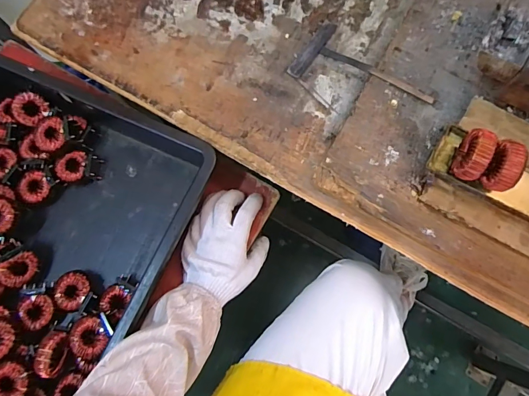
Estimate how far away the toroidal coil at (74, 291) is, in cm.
48.5
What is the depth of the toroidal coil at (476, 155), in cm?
39.1
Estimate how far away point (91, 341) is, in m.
0.430
